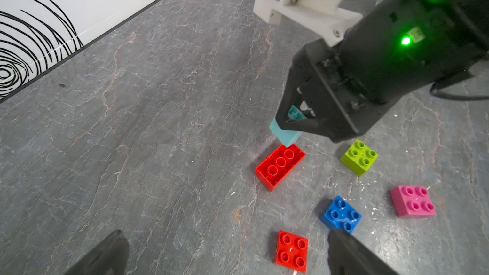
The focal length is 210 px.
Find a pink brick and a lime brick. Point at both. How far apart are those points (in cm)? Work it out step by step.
Pink brick: at (413, 205), depth: about 25.3 cm
Lime brick: at (360, 157), depth: about 28.7 cm
Difference in the image plane: about 6.3 cm
Depth difference = 28.7 - 25.3 = 3.4 cm
Straight-line distance = sqrt(difference in the image plane^2 + depth difference^2) = sqrt(6.3^2 + 3.4^2) = 7.2 cm
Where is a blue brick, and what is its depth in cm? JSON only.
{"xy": [341, 216], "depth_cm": 24.9}
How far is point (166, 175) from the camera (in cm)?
30.1
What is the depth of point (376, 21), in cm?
12.7
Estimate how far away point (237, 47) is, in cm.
43.5
